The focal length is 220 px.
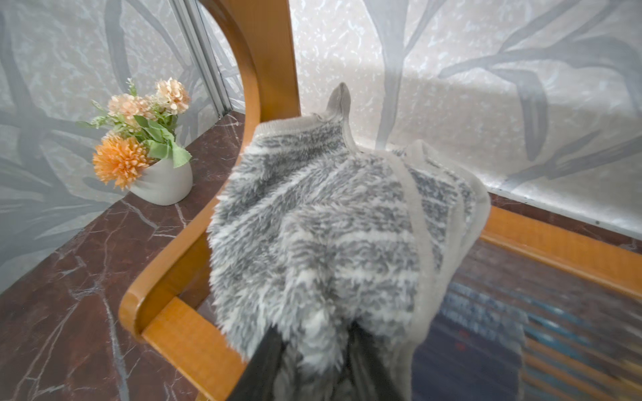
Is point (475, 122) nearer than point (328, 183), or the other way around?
point (328, 183)

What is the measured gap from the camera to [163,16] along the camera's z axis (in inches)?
15.81

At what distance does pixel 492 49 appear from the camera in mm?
262

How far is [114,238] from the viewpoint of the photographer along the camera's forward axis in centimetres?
33.4

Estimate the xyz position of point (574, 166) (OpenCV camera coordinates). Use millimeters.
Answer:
(341, -43, 293)

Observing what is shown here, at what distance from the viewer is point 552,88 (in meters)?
0.258

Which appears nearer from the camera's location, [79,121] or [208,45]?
[79,121]

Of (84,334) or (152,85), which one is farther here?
(152,85)

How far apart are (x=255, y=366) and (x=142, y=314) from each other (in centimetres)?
7.6

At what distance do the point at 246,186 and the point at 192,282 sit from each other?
0.062 metres

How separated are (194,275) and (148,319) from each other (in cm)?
2.5

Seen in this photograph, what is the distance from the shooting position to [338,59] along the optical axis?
35.7cm

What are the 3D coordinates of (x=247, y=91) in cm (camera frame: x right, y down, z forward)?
(-3.7, -5.7, 12.4)

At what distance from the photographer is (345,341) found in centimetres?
7.0

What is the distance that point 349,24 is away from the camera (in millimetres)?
318

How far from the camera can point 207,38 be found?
0.450m

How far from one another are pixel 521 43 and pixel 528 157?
0.467 ft

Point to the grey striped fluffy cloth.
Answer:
(312, 226)
